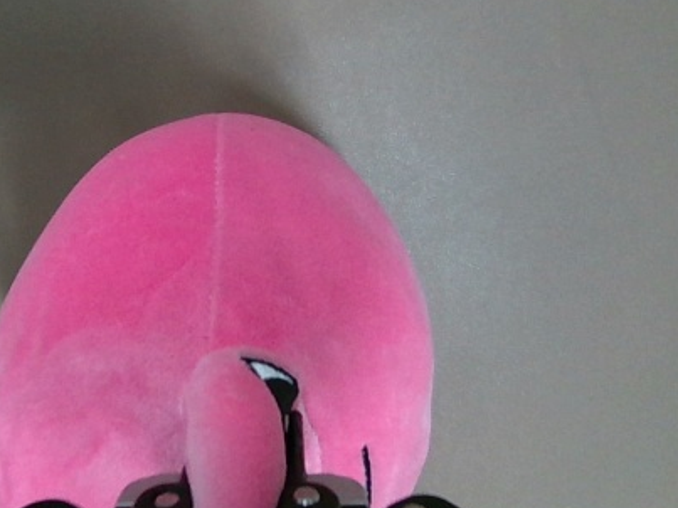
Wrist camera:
Which is closer: the spot at [411, 471], the spot at [142, 308]?
Options: the spot at [411, 471] | the spot at [142, 308]
the spot at [142, 308]
Distance of the spot at [66, 51] from camera < 20 inches?
Options: Yes | No
Yes
is the spot at [382, 389] closer than 9.2 inches to the camera
Options: Yes | No
Yes
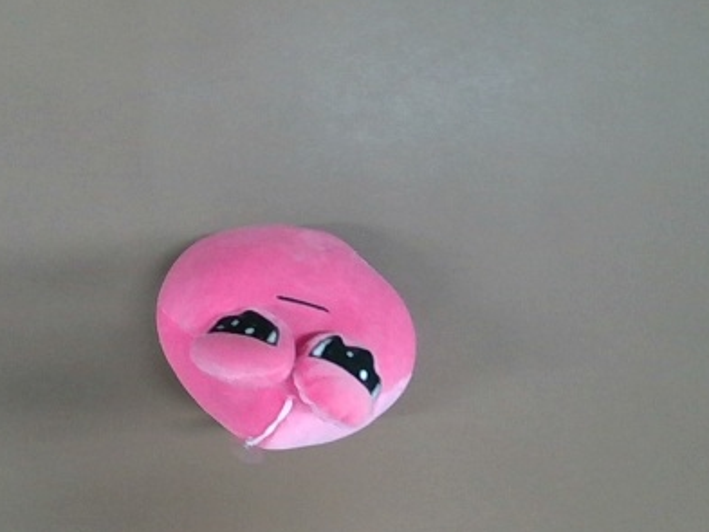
Distance of the spot at [269, 193] from camera < 50 inches?
Options: No | Yes
Yes
is the spot at [704, 146] closer than 10 inches to the camera
Options: No | Yes
No
